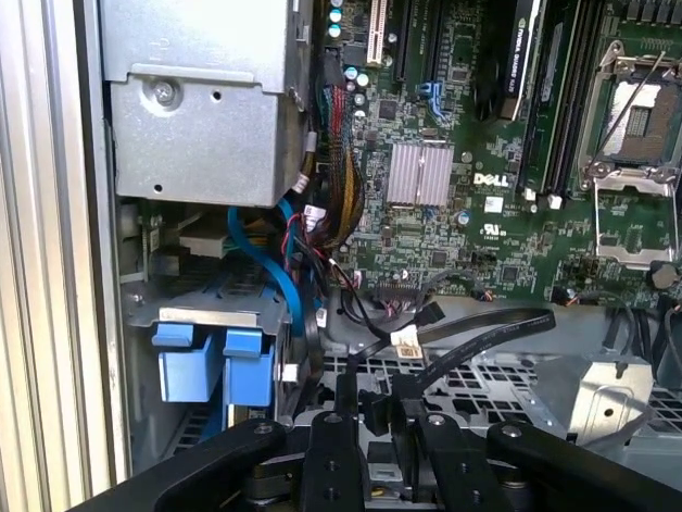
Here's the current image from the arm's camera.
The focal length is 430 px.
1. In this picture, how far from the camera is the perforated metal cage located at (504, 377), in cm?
Its depth is about 33.9 cm.
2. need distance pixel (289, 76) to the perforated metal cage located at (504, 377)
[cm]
Just about 28.2 cm.
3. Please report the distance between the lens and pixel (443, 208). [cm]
It's roughly 31.7 cm from the lens.
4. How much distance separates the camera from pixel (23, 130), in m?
0.317 m from the camera.
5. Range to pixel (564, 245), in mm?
That's 327 mm.
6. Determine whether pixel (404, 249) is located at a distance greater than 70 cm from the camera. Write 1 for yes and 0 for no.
0
